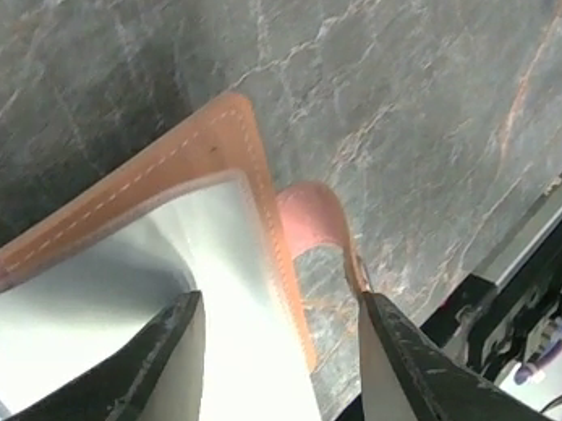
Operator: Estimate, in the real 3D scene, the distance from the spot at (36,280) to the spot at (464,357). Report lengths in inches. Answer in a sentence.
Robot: I'd say 11.0 in.
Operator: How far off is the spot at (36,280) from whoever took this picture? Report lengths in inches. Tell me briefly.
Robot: 5.0 in from the camera.
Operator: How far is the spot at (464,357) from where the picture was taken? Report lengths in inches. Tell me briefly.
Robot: 14.2 in from the camera.
